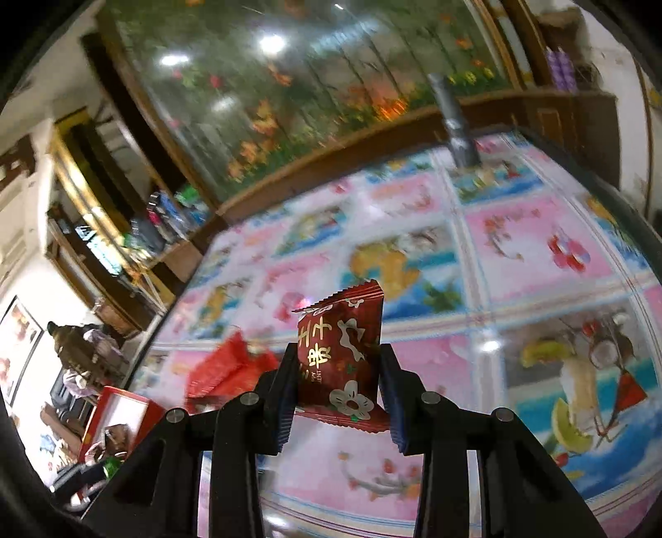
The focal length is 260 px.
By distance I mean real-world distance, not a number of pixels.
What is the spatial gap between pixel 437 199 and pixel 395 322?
192 mm

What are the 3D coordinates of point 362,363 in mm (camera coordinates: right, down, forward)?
(10, 32, 98)

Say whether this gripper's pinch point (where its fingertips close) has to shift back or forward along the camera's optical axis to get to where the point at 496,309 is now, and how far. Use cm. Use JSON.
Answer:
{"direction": "forward", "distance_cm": 3.2}

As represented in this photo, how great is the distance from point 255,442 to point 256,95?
1.390 metres

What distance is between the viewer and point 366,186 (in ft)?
1.423

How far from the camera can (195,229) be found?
1391 millimetres

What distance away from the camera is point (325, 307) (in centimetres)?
10.9

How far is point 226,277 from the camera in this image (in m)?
0.449

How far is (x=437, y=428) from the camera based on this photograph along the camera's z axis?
0.060 metres

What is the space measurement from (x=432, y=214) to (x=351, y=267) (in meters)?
0.118

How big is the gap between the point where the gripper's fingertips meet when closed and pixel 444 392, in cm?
7.5

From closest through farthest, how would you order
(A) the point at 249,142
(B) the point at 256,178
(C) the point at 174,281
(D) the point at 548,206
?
(D) the point at 548,206 → (A) the point at 249,142 → (B) the point at 256,178 → (C) the point at 174,281

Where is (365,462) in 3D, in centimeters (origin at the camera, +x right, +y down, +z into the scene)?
(1.8, 11.2, 13.1)

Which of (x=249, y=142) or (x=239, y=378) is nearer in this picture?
(x=239, y=378)

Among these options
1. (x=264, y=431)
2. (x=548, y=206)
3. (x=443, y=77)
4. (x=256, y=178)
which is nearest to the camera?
(x=264, y=431)

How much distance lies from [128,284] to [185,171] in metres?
2.875

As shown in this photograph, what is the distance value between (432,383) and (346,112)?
1242 millimetres

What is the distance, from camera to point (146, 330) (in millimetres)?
2931

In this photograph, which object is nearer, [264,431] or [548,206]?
[264,431]

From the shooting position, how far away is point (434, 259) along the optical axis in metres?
0.231

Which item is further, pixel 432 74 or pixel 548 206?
pixel 432 74

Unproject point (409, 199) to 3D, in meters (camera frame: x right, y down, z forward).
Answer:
(0.100, -0.119, 0.333)

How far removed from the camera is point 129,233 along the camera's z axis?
4.982ft

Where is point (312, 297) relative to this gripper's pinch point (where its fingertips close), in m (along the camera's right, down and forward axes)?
(-0.029, -0.022, 0.148)

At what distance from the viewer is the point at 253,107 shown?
39.69 inches

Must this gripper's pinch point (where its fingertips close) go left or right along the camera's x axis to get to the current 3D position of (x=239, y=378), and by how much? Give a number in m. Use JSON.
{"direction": "left", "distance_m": 0.094}

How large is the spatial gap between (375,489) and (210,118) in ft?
5.146
